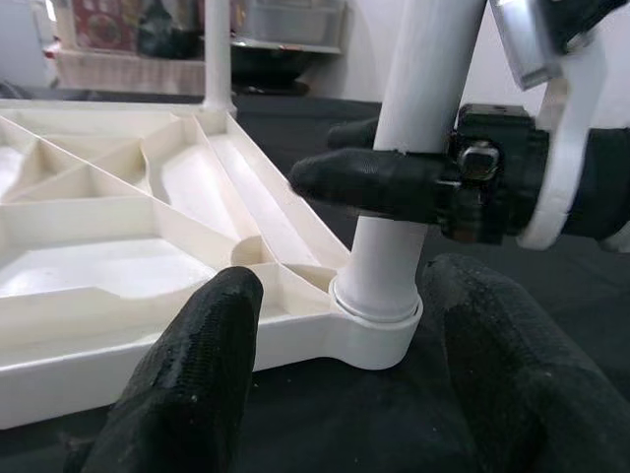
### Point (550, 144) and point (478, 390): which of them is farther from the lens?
Point (550, 144).

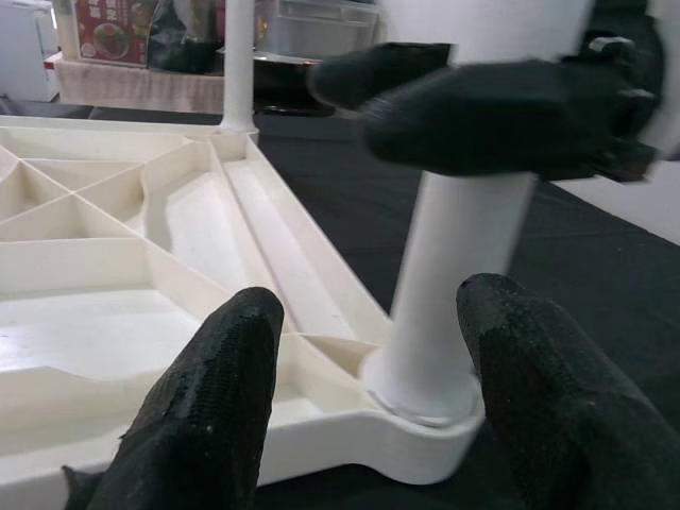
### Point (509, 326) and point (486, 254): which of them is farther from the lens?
Point (486, 254).

